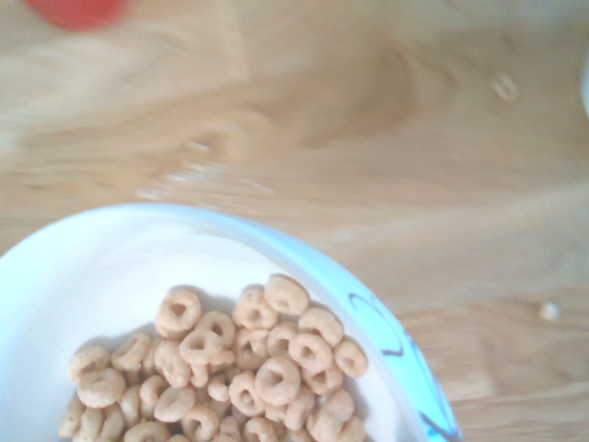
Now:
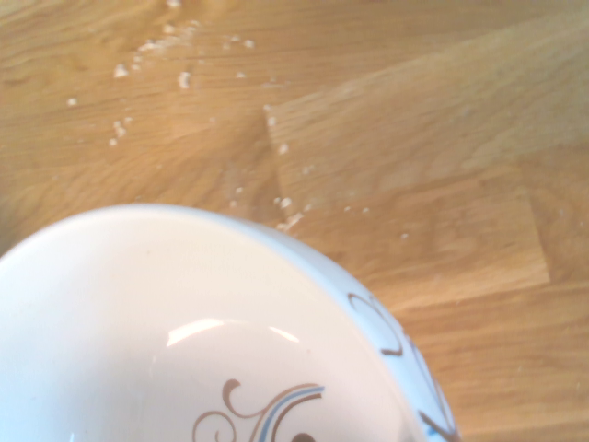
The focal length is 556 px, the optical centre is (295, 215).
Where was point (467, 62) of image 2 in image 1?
[433, 227]
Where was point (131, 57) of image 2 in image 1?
[158, 185]
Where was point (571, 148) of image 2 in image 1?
[505, 299]
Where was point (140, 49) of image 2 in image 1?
[169, 178]
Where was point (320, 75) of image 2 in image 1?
[323, 221]
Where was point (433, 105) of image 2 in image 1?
[409, 256]
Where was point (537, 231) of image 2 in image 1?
[482, 357]
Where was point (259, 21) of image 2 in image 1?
[275, 173]
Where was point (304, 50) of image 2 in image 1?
[310, 200]
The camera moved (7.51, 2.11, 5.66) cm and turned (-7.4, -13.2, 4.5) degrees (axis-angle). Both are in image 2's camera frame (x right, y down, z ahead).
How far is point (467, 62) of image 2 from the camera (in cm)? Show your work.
Same point in image 1: (433, 227)
Lens distortion: small
Corrected for the turn = (433, 227) rotated by (7.4, 13.2, -4.5) degrees = (579, 135)
Disparity in x = 579 − 467 = 112 px
Pixels from centre = 579 − 295 = 284 px
Depth = (focal length × move right − pixels from centre × move ahead) / disparity = (556 × 7.51 − 284 × 5.66) / 112 = (4175.56 − 1607.44) / 112 = 2568.12 / 112 = 22.9 cm
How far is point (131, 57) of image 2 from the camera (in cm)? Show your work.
Same point in image 1: (158, 185)
Lens distortion: small
Corrected for the turn = (158, 185) rotated by (7.4, 13.2, -4.5) degrees = (283, 120)
Disparity in x = 283 − 131 = 152 px
Pixels from centre = 283 − 295 = -12 px
Depth = (focal length × move right − pixels from centre × move ahead) / disparity = (556 × 7.51 − (-12) × 5.66) / 152 = (4175.56 − (-67.92)) / 152 = 4243.48 / 152 = 27.9 cm
